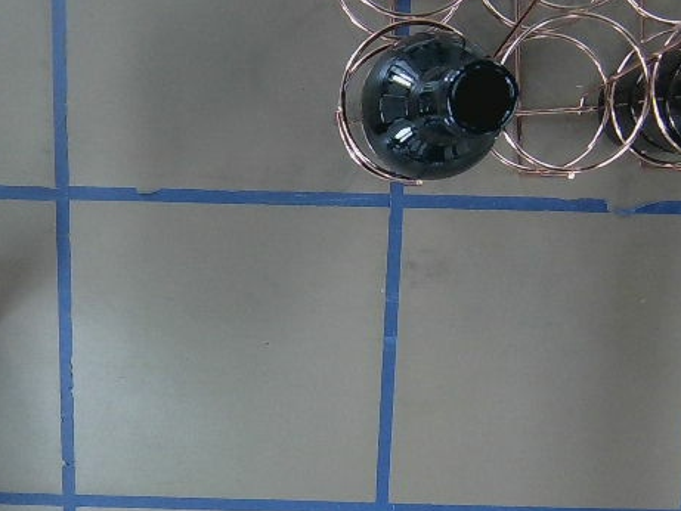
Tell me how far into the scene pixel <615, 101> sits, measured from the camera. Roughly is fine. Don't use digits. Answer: four hundred fifty-two millimetres
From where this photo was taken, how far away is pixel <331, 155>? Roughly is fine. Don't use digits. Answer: four hundred ninety-seven millimetres
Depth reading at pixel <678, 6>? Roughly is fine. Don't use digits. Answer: four hundred ninety millimetres
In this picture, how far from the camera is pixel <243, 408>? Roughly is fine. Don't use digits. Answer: five hundred sixteen millimetres
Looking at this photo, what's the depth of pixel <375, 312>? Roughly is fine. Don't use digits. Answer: five hundred ten millimetres
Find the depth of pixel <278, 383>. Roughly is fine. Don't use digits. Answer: five hundred fifteen millimetres
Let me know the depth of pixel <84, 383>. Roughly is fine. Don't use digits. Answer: five hundred thirteen millimetres
